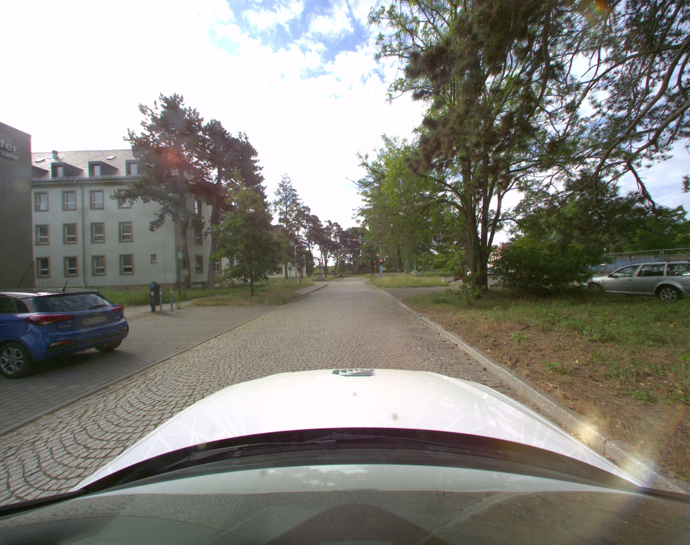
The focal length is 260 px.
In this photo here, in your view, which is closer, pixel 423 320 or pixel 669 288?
pixel 423 320

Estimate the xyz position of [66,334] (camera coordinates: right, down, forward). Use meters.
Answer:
(-5.19, 1.14, 4.73)

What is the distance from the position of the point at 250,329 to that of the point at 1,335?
4.49m

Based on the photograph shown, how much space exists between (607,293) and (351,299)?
11125mm

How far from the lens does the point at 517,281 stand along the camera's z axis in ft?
33.0

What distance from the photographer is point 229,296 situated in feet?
60.6

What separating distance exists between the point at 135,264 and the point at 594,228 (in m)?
36.1

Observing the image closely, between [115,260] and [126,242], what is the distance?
88.0 inches

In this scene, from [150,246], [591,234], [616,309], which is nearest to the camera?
[616,309]

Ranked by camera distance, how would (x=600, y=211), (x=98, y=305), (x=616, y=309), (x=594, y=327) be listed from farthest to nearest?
(x=600, y=211)
(x=616, y=309)
(x=98, y=305)
(x=594, y=327)

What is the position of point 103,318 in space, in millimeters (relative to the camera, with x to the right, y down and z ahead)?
(-5205, 982, 5450)

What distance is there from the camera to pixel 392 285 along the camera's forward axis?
2446 cm

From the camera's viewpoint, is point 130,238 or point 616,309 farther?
point 130,238

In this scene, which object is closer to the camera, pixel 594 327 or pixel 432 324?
pixel 594 327

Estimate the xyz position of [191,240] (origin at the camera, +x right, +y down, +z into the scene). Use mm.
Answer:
(-18456, -3502, 29976)

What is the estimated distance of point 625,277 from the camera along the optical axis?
10.1 metres

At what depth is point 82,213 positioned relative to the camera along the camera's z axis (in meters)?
27.3

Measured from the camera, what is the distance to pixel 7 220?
14.1 meters

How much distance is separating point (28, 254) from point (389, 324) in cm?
2135

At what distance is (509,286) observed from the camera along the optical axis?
11037 millimetres

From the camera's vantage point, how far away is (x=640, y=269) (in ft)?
31.9

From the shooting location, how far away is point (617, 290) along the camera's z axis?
9686 millimetres

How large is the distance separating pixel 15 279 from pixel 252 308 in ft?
45.4
